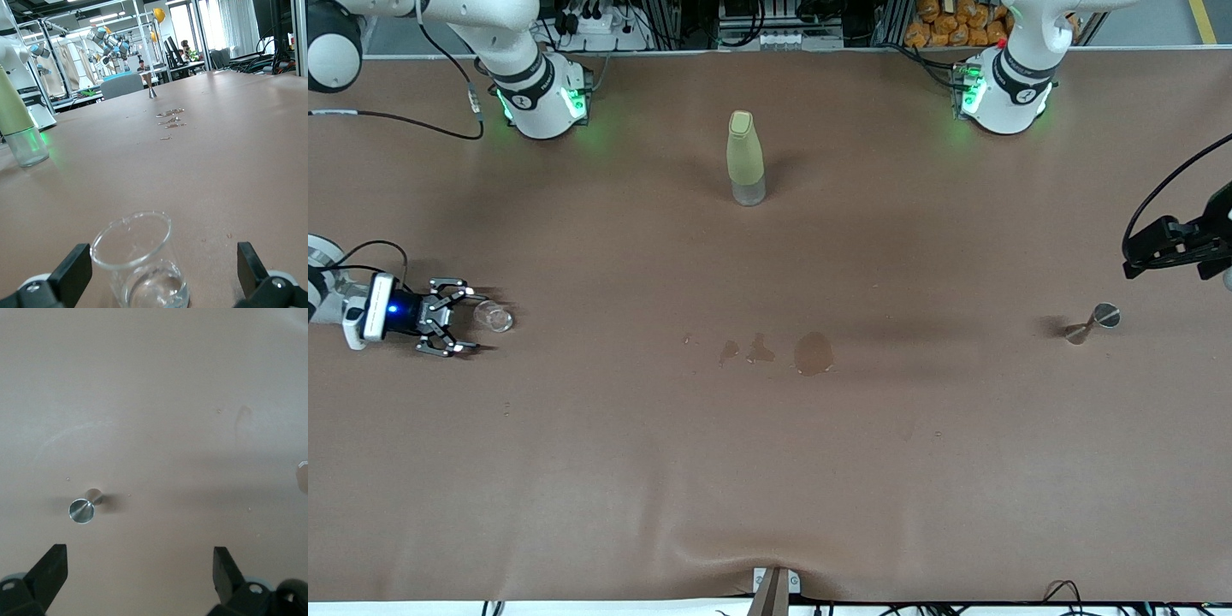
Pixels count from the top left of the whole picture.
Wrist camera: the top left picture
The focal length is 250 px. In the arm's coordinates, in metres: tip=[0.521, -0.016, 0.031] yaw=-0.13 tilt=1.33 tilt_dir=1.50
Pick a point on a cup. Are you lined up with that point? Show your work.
Cup: pixel (139, 263)
Where the gripper would land if it went straight down: (179, 287)
Offset right in the image ≈ -0.030 m
Offset up in the image ≈ 0.022 m
Image right, in the arm's axes = (cos(yaw), sin(yaw)) = (cos(-0.13), sin(-0.13)) = (0.992, -0.130)
Image up, in the arm's axes = (-sin(yaw), cos(yaw)) = (0.130, 0.992)
Move = offset right × image right + offset up × image up = -0.030 × (0.992, -0.130) + 0.022 × (0.130, 0.992) = (-0.027, 0.026) m
New position = tip + move = (0.521, -0.016) + (-0.027, 0.026) = (0.494, 0.010) m
Distance to move = √((-0.027)² + 0.026²) = 0.037 m
Lined up (within 0.02 m)? 0.037 ≥ 0.02, so no
